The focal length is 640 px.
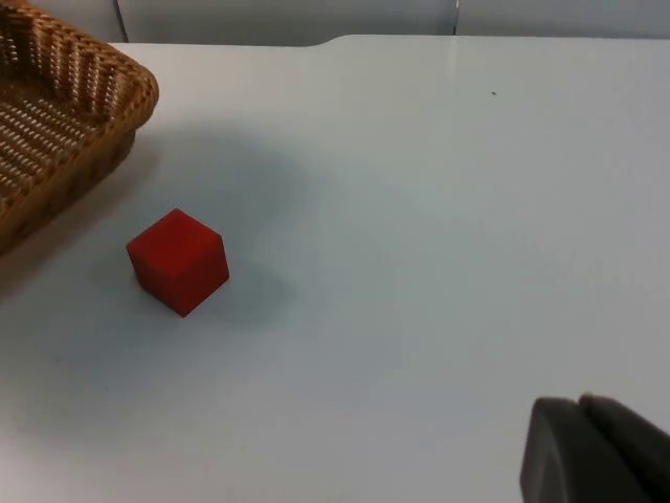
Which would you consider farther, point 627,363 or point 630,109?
point 630,109

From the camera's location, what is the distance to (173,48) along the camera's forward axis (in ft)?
2.41

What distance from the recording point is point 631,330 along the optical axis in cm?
46.9

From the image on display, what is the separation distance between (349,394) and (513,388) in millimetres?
112

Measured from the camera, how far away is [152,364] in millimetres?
454

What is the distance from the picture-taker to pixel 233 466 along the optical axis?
0.40 metres

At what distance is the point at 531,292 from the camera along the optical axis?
0.49m

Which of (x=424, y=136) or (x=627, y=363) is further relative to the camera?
(x=424, y=136)

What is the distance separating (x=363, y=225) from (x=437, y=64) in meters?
0.27

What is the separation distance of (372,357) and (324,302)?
0.06m

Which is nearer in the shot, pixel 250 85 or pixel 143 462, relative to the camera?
pixel 143 462

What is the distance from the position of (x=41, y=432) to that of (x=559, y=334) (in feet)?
1.19

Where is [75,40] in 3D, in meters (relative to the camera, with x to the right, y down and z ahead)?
(-0.225, -0.200, 0.562)

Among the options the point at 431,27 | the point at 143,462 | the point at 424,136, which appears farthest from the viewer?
the point at 431,27

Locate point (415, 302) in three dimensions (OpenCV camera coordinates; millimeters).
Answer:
(62, 25, 488)

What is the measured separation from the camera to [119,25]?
80.0cm

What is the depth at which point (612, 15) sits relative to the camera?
745 millimetres

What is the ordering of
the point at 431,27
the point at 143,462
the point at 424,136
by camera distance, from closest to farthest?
1. the point at 143,462
2. the point at 424,136
3. the point at 431,27

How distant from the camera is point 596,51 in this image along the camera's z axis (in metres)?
0.72

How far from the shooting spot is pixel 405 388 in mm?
438

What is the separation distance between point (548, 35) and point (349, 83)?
26.5 centimetres

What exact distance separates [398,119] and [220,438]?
14.70 inches

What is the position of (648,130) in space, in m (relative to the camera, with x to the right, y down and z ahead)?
(0.307, -0.136, 0.628)
